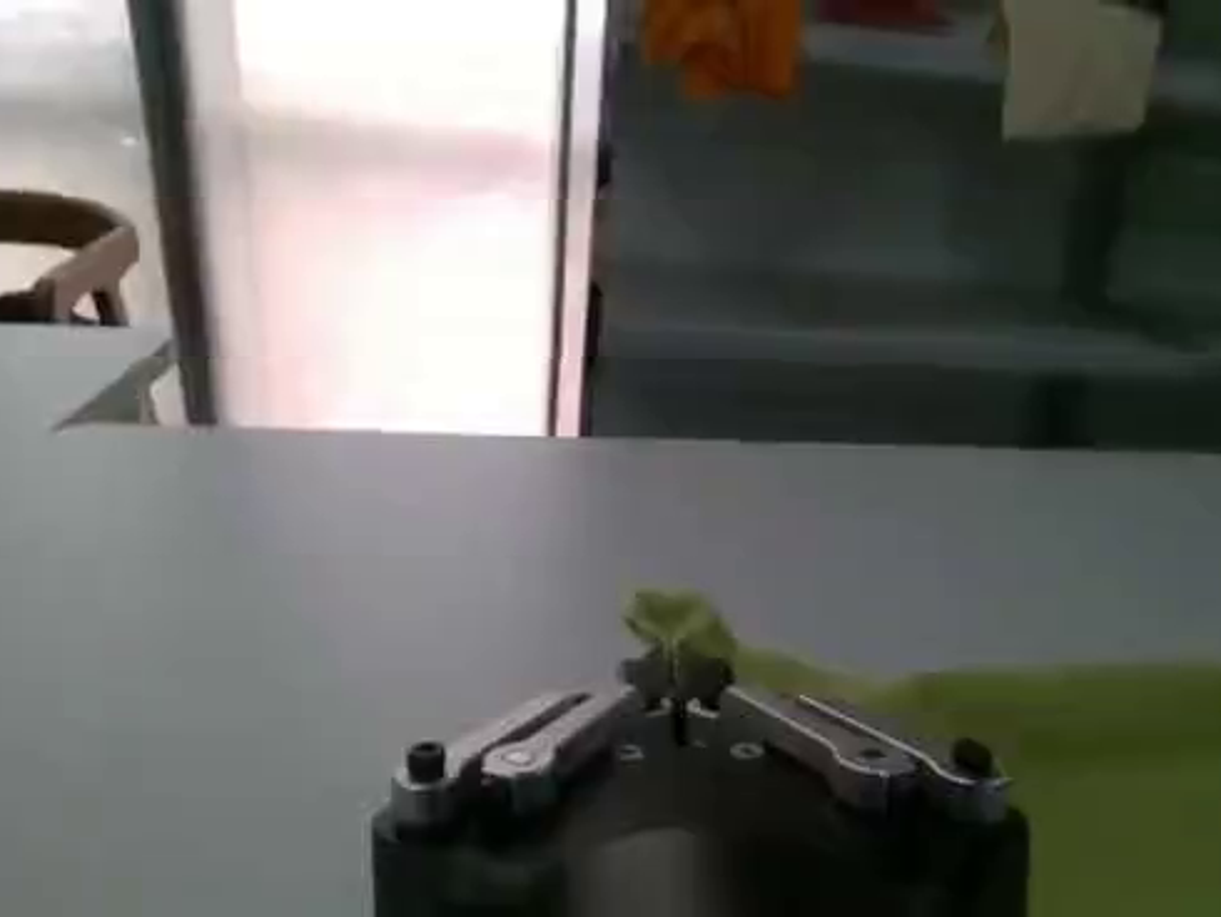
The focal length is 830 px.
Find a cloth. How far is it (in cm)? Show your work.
Location: (728, 38)
Edge pixels: (644, 49), (798, 49)
Apparent span = 798 − 644 = 154 px
Actual span ≈ 17.7 cm
Depth = focal length × actual span / apparent span = 830 × 17.7 / 154 = 95.4 cm
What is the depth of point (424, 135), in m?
1.48
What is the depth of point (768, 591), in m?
0.38
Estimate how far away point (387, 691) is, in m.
0.30
